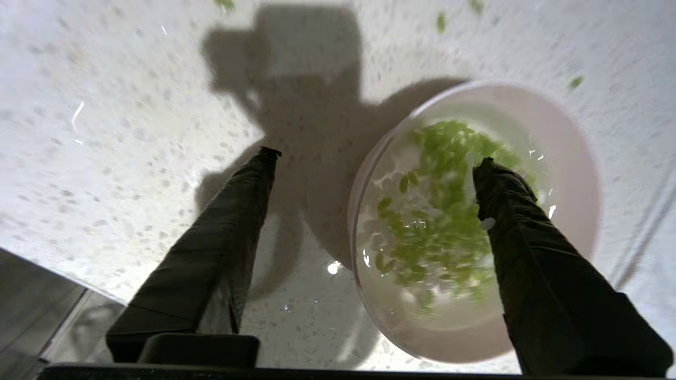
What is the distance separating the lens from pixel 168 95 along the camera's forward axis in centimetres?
15.9

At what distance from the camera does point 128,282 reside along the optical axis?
16.7cm

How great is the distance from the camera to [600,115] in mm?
246

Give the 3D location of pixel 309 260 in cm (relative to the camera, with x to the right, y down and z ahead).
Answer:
(-1.7, 3.7, 19.5)

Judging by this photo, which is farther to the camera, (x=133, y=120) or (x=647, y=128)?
(x=647, y=128)

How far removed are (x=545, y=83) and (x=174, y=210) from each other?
238 mm

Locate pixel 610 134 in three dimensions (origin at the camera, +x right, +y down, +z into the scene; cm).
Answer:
(19.7, -4.4, 25.1)

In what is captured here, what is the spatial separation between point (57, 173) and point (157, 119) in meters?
0.048

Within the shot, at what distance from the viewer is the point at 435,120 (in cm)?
17.7

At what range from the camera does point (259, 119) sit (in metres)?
0.174

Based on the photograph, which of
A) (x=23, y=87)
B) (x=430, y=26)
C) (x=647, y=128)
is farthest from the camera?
(x=647, y=128)

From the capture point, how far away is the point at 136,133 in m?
0.158

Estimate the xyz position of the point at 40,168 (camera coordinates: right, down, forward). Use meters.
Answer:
(-0.130, -0.011, 0.148)

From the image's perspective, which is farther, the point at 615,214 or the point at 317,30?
the point at 615,214

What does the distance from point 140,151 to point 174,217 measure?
35 millimetres

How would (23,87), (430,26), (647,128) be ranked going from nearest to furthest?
(23,87)
(430,26)
(647,128)

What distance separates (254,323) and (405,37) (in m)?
0.180

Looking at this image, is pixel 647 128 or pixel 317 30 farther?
pixel 647 128

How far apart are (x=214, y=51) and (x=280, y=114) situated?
4.2cm

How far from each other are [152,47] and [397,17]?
0.408 feet

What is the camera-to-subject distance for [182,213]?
0.556ft

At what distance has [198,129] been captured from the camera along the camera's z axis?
166 mm

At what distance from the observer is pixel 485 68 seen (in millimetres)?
211
